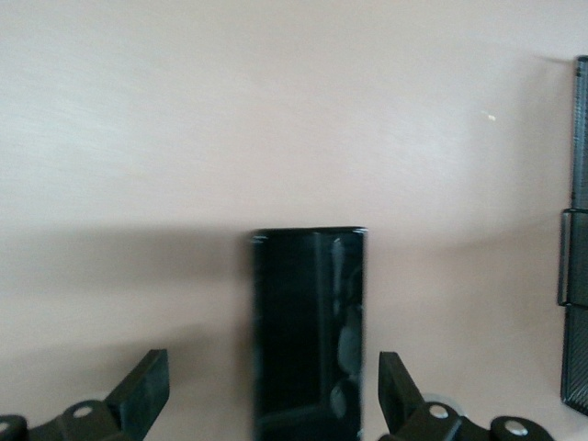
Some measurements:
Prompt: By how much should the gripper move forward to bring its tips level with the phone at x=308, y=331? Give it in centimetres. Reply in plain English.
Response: Ignoring sideways offset, the phone at x=308, y=331 is ahead of the fingertips along the approach axis by 3.2 cm.

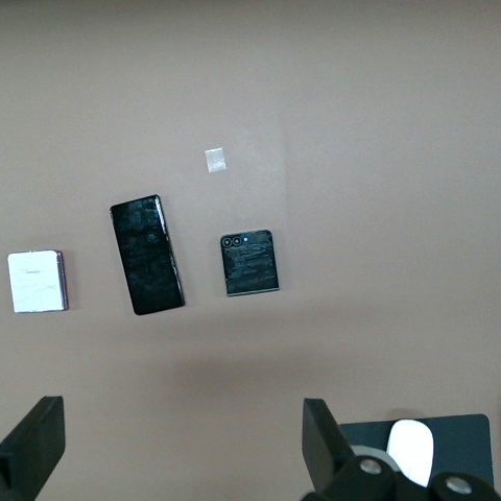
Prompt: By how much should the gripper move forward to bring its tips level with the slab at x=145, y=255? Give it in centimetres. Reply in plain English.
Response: Ignoring sideways offset, the slab at x=145, y=255 is ahead of the fingertips along the approach axis by 39.8 cm.

